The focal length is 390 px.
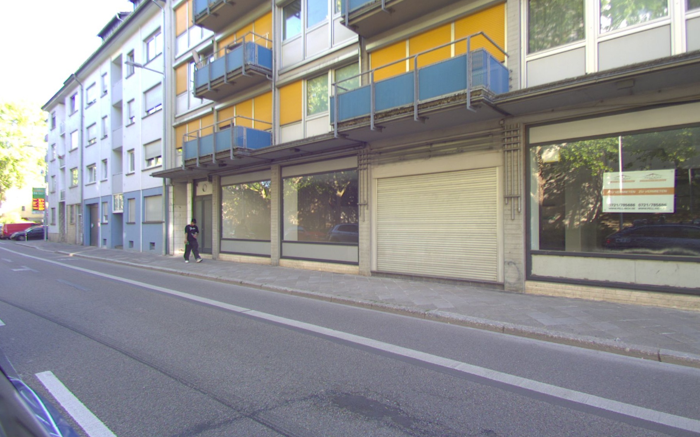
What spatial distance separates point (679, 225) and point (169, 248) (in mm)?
23186

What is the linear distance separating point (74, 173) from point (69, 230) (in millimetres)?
4517

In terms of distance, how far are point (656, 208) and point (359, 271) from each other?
661cm

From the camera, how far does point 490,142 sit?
328 inches

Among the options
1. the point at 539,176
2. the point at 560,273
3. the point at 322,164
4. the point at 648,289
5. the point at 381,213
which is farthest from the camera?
the point at 322,164

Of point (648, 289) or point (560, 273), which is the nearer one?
point (648, 289)

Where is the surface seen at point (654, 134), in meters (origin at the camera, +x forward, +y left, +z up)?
(6.82, -5.39, 1.45)

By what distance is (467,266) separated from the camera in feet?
28.3

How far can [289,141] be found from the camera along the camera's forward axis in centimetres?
1290

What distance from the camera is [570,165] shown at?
11.9 meters

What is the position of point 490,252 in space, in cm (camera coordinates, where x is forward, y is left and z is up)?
(835, -304, -71)

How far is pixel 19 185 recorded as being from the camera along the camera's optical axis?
74431mm

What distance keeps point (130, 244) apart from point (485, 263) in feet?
69.6

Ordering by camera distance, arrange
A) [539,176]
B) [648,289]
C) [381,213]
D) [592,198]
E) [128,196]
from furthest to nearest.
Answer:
[128,196] → [592,198] → [381,213] → [539,176] → [648,289]

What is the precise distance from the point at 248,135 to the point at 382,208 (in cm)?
531

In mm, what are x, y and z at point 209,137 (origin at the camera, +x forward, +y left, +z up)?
(13454, 4867, 2726)

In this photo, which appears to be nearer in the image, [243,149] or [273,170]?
[243,149]

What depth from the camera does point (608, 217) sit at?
1811cm

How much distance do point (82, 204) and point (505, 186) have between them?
3124cm

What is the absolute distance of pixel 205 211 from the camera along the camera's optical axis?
648 inches

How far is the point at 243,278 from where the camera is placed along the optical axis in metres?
10.9

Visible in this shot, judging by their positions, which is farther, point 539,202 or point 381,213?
point 381,213

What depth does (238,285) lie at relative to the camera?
10.4m
